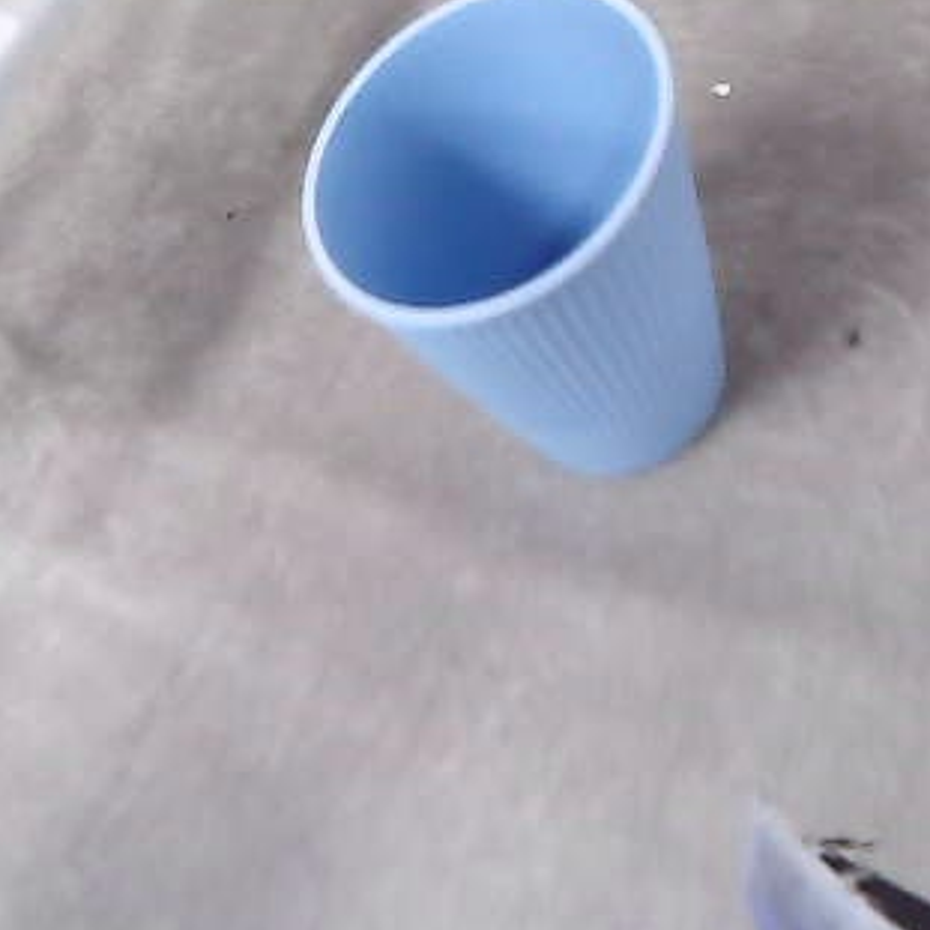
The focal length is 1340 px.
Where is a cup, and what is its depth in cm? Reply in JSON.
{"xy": [497, 192], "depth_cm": 34.7}
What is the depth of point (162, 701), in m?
0.408
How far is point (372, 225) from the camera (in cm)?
31.6
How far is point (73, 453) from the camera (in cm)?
46.1
